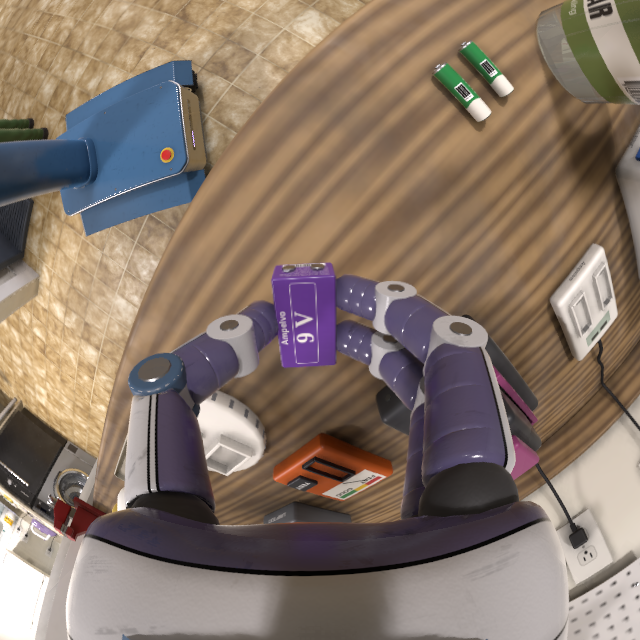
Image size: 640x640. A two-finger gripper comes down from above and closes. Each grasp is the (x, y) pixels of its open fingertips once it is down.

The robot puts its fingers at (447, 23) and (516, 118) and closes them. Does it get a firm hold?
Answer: Yes

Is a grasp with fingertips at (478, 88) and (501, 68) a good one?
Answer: Yes

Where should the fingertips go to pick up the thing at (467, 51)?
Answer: [[471, 81], [494, 60]]

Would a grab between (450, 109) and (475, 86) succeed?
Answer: Yes

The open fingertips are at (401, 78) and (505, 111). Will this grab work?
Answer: No

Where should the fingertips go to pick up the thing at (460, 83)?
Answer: [[445, 106], [471, 80]]

